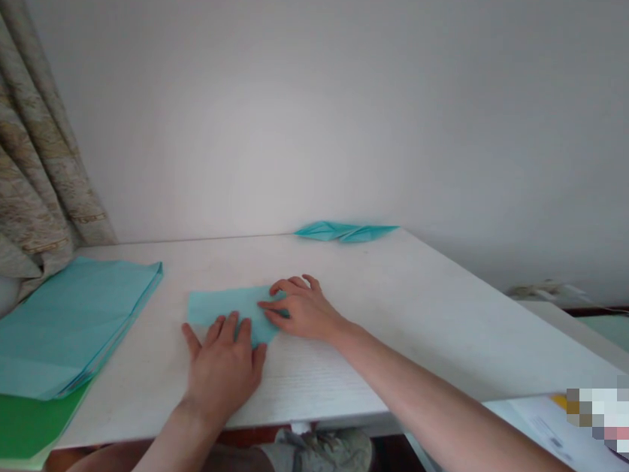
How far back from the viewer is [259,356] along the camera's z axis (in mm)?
336

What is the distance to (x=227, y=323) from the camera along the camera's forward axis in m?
0.359

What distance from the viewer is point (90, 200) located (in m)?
0.380

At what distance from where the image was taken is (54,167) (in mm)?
290

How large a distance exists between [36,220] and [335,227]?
644mm

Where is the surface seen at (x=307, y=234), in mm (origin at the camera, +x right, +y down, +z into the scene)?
(-21, -6, 662)

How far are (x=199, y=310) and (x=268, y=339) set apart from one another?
130 mm

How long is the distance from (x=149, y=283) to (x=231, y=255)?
193mm

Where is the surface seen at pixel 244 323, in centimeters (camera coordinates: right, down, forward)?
(-11.2, 18.6, 37.8)

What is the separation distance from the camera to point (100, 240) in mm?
473

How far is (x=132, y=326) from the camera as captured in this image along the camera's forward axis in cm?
33.6

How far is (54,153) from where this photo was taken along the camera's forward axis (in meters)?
0.276

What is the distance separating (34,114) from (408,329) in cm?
71.7

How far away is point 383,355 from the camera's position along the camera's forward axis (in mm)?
342

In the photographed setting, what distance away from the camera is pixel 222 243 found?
1.889 feet

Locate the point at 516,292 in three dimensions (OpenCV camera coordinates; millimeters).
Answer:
(831, 309, 1358)
